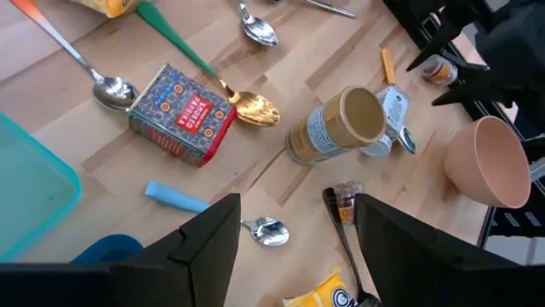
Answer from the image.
Q: Would the left-right distance between the blue-handled spoon near (176, 198) and the tall can near (336, 128) start shrinking if the blue-handled spoon near (176, 198) rolled toward the right of the picture? Answer in JSON.
A: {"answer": "yes"}
Q: To back away from the red box near (183, 115), should the gripper move toward the left or right side of the image? Answer in JSON.
A: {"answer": "right"}
Q: A horizontal line sweeps down the photo from the top edge. Which of the blue-handled spoon near (176, 198) or the tall can near (336, 128) does it touch first? Answer in JSON.
A: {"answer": "the tall can"}
Q: Suppose a straight sweep across the picture passes the tall can near (336, 128) and then the blue-handled spoon near (176, 198). Does it end on the left or right side? Answer in JSON.
A: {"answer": "left"}
Q: Reading the image line by line, starting at the top like a page of text, which of the blue-handled spoon near (176, 198) or the tall can near (336, 128) comes later? Answer in JSON.
A: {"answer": "the blue-handled spoon"}
